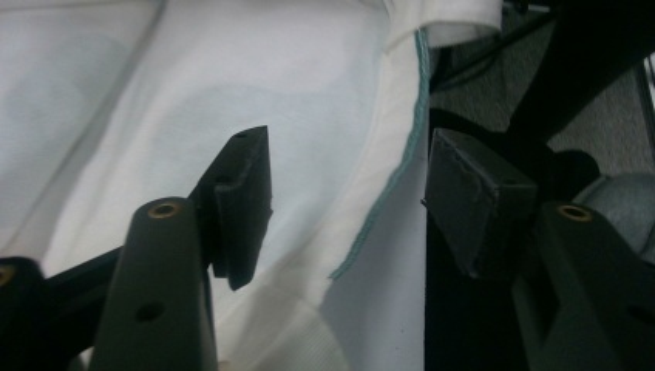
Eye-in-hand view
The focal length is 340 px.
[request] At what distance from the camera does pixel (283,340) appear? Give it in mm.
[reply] 151 mm or so.
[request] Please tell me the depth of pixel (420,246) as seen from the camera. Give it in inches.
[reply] Depth: 6.8 in.
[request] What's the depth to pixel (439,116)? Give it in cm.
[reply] 34.6 cm.
